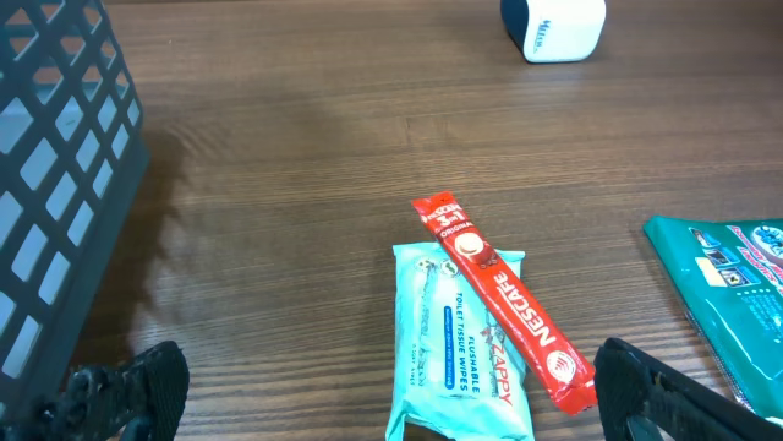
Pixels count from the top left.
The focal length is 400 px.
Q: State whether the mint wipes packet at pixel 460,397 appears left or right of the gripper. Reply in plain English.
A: From the hand's current position, the mint wipes packet at pixel 460,397 is to the right.
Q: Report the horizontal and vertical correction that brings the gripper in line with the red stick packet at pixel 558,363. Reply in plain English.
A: Lining up the fingers on the red stick packet at pixel 558,363 means moving them 8.4 cm to the right and 8.0 cm down.
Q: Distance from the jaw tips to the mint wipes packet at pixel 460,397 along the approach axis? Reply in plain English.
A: Only counting the approach direction, the mint wipes packet at pixel 460,397 is forward of the fingertip plane by 6.2 cm.
